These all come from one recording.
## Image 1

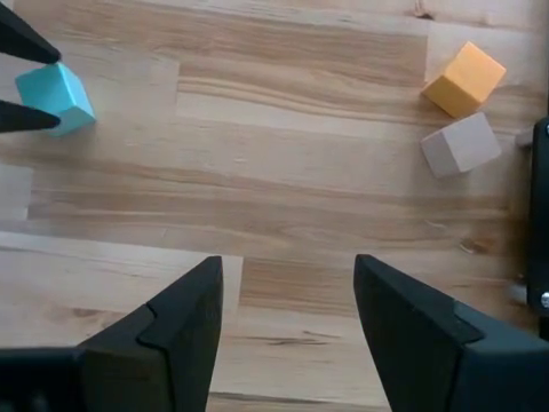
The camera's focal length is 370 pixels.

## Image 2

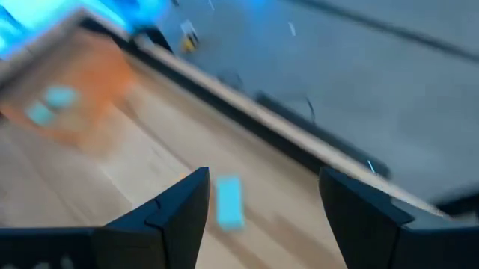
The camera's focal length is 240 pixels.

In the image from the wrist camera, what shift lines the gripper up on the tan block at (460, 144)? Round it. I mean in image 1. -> Right by 0.11 meters; up by 0.01 meters.
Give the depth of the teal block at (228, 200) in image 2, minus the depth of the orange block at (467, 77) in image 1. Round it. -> 0.08 meters.
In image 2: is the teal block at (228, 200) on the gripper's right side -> No.
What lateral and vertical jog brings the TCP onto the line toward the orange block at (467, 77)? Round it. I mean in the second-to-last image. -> Right by 0.12 meters; up by 0.05 meters.
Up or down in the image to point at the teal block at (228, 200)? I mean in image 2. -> Down.
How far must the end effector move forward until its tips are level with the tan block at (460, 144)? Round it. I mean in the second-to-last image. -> 0.13 meters.
